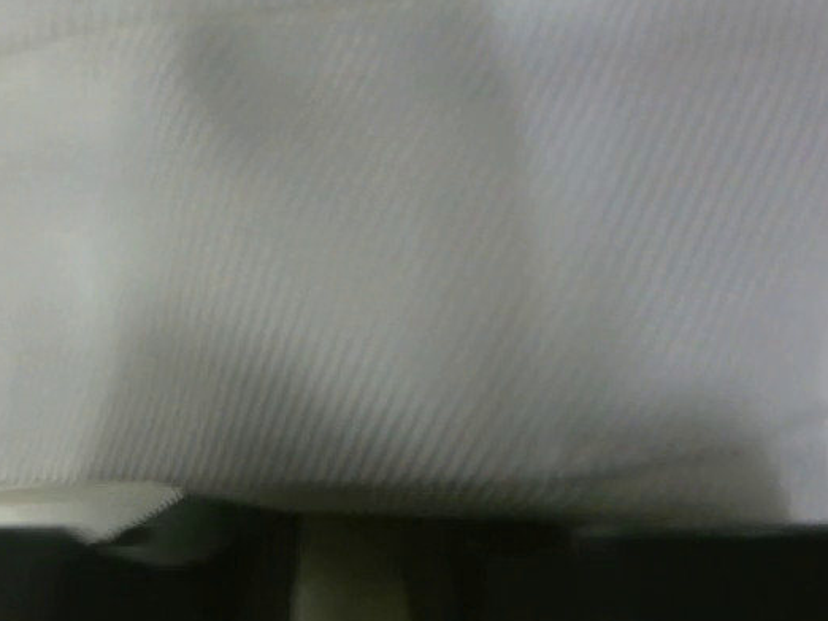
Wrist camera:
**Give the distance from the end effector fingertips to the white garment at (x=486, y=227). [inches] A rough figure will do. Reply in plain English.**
That's about 3 inches.

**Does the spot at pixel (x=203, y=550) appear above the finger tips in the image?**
No.

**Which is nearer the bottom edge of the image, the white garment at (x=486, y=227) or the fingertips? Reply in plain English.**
The fingertips are nearer the bottom of the image than the white garment at (x=486, y=227).

